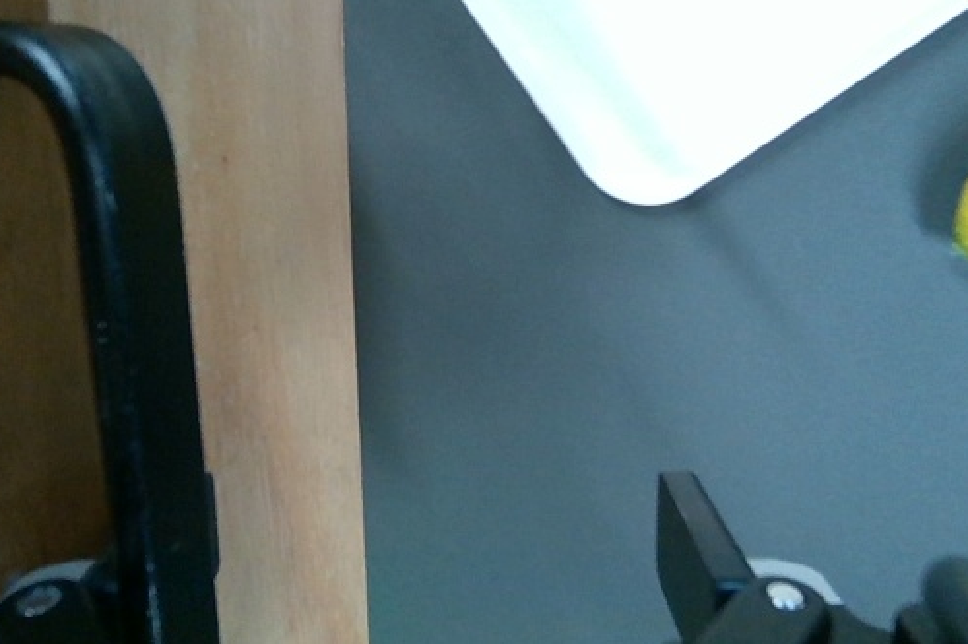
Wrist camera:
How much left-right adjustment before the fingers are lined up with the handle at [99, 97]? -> left 3.7 centimeters
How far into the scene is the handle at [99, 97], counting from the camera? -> 9.3 centimeters
